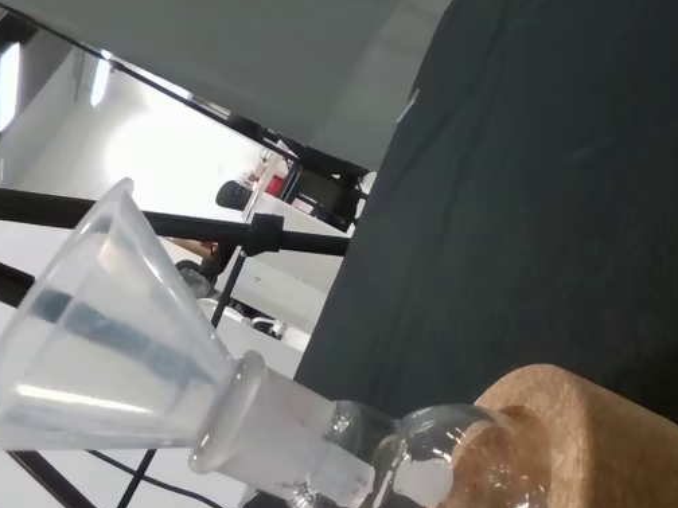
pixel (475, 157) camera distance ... 46.2 centimetres.
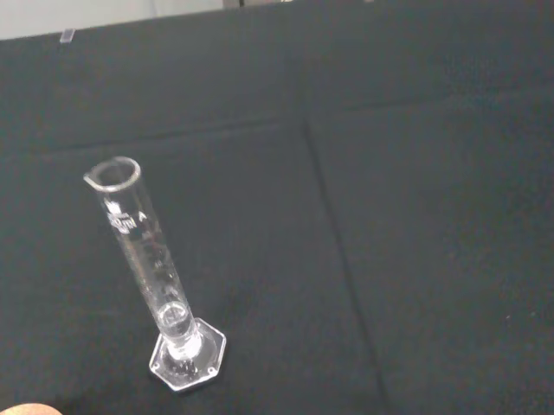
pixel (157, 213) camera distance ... 55.2 centimetres.
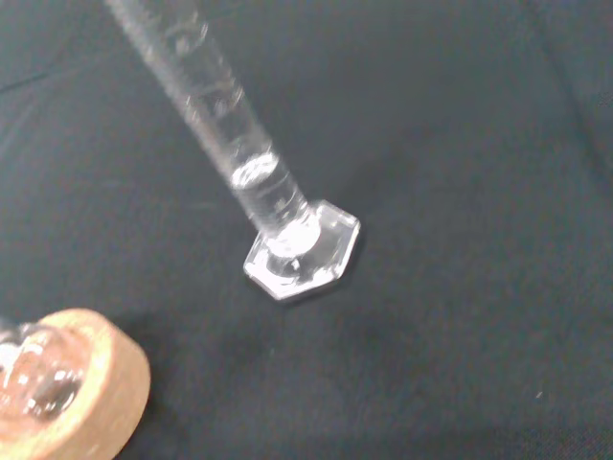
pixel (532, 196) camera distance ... 27.2 centimetres.
